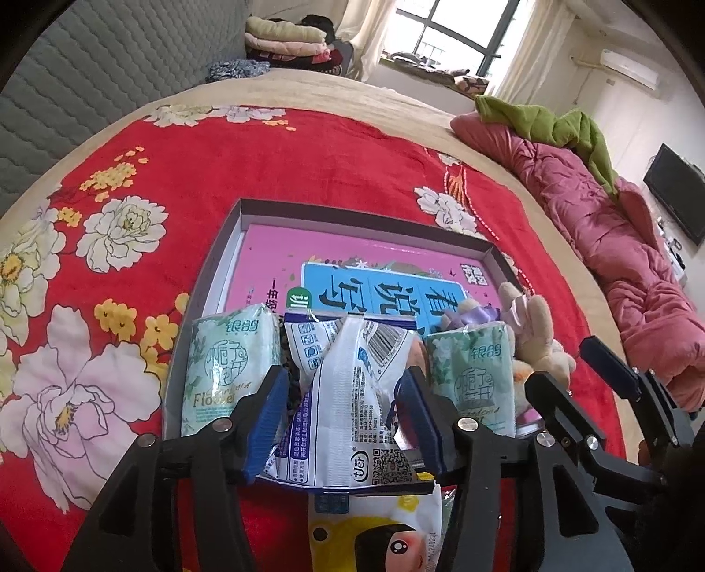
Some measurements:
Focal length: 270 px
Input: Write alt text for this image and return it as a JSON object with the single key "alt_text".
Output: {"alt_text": "Black robotic gripper holding a blue and white plastic package above an open box on a red floral bedspread"}
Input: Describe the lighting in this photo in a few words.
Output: Soft daylight, with a bright window behind
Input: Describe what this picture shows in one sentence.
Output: A black gripper holds a crinkly blue and white package over a shallow box containing a pink book, tissue-style packets and plush toys, on a bed with a red floral cover.
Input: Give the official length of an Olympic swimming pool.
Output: 50 metres
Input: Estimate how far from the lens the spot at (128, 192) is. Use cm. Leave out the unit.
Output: 21.9
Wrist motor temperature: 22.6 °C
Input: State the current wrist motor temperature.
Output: 22.6 °C
